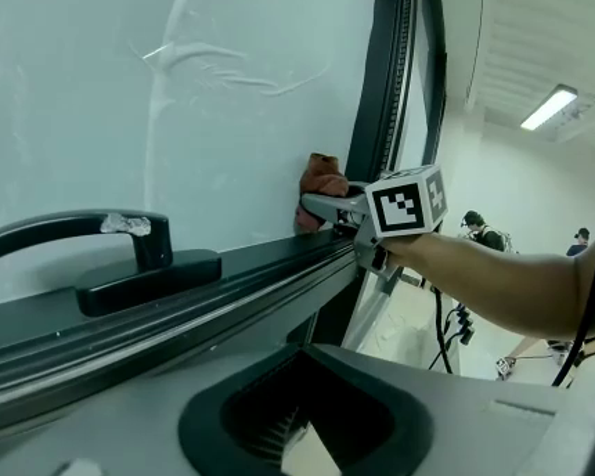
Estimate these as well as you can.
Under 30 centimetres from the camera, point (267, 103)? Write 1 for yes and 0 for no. 1
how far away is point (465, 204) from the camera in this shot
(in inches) 103.3 inches.
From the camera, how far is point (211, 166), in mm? 199 millimetres.
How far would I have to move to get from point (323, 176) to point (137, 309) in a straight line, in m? 0.276 metres.
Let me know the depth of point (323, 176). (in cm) 30.5 centimetres.
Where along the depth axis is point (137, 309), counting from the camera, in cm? 12.2 centimetres.
